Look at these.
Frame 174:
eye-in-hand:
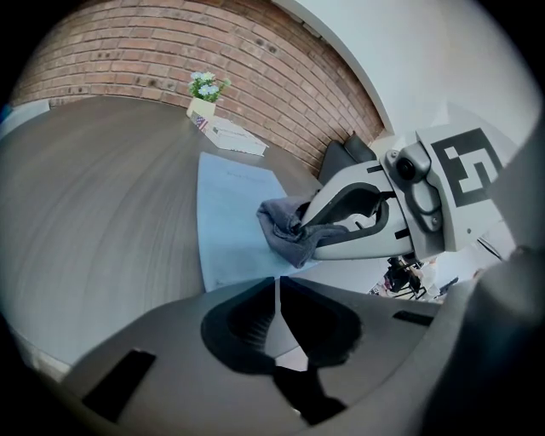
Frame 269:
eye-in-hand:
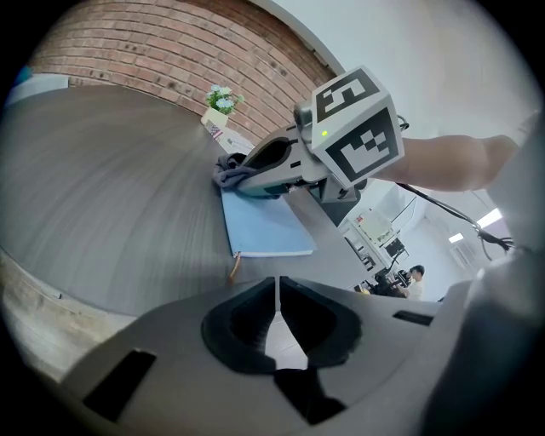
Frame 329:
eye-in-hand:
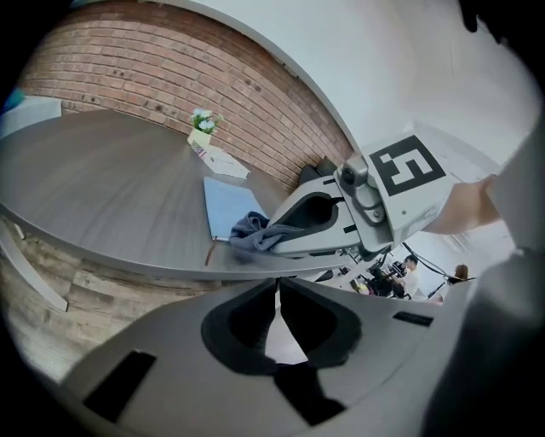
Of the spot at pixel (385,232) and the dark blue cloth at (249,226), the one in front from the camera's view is the spot at pixel (385,232).
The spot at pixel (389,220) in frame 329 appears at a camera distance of 7.7 cm.
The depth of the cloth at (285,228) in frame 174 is 12.4 cm.
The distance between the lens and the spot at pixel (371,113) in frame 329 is 75.9 cm.
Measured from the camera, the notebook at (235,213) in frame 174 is 13.9 cm away.
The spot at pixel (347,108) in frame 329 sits 69.3 cm from the camera.
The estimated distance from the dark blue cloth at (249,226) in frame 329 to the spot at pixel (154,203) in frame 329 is 16.6 cm.
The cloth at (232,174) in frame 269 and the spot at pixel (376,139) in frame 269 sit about 15.5 cm from each other.
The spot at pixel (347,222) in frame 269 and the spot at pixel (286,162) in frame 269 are 135.7 cm apart.
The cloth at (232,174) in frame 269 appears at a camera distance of 15.7 cm.
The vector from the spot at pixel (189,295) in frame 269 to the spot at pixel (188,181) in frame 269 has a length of 14.0 cm.
